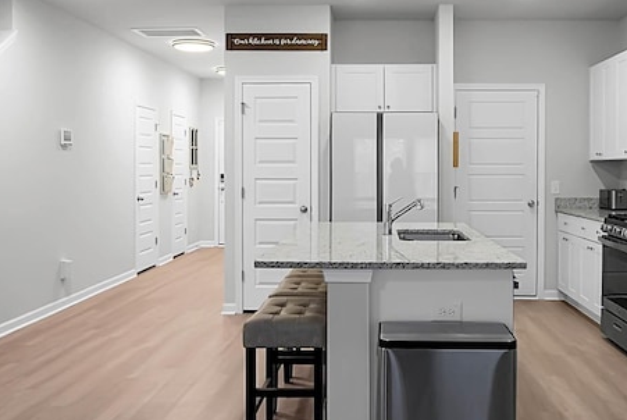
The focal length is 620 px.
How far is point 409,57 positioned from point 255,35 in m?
1.53

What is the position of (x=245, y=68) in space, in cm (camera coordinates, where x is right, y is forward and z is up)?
(-60, 554, 126)

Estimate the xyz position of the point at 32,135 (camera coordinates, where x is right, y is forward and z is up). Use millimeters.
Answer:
(-2331, 5366, 626)

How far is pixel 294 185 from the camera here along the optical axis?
5599 mm

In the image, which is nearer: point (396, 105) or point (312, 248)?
point (312, 248)

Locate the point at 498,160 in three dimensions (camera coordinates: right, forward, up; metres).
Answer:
(1.81, 5.93, 0.48)

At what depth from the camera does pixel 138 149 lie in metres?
7.52

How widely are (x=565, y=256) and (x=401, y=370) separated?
3901 mm

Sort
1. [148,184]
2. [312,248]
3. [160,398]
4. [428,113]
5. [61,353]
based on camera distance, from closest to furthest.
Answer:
1. [312,248]
2. [160,398]
3. [61,353]
4. [428,113]
5. [148,184]

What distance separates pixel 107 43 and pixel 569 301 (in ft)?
17.6

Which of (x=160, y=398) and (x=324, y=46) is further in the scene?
(x=324, y=46)

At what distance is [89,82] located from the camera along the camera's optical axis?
6318 millimetres

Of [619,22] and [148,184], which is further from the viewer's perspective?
[148,184]

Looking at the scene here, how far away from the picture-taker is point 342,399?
8.33 feet

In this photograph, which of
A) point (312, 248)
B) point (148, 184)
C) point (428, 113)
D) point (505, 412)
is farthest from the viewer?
point (148, 184)

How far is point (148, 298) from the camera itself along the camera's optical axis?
630 centimetres

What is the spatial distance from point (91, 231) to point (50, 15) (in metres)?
2.07

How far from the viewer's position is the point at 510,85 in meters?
5.89

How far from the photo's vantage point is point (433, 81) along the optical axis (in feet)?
18.6

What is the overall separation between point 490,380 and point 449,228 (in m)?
1.78

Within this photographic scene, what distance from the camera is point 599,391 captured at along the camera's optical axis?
350 centimetres

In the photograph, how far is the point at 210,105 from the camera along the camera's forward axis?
1020cm

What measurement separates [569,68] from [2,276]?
5279mm
